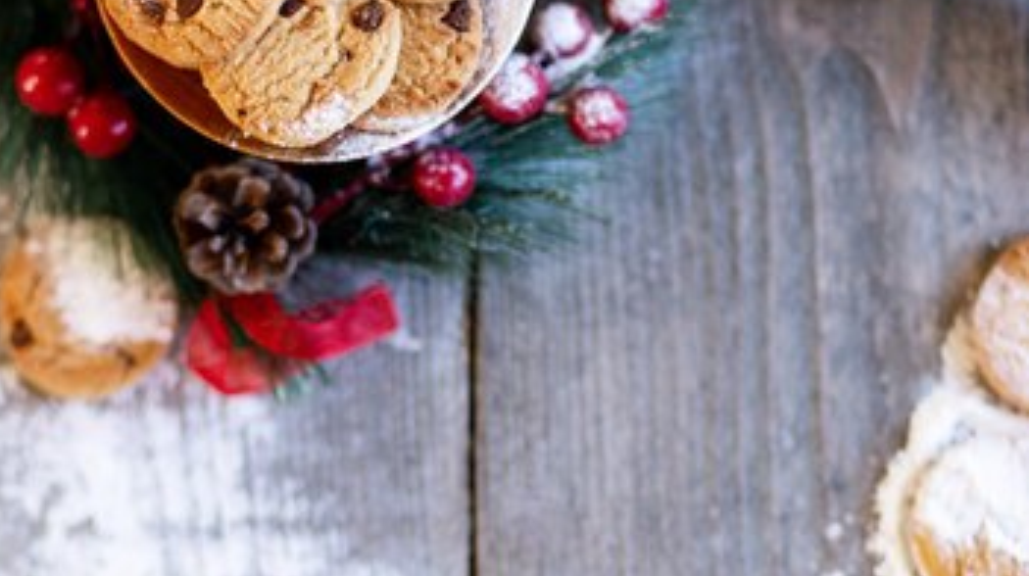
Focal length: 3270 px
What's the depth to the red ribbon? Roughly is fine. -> about 1095 mm
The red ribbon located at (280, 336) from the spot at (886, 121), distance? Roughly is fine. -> about 227 mm
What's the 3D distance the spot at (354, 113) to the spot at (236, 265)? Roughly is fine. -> about 76 mm
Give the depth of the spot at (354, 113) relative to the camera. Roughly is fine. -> about 1020 mm
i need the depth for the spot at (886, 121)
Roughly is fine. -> about 1138 mm
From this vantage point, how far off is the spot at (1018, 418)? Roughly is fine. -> about 1126 mm
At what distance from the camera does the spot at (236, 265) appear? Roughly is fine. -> about 1066 mm
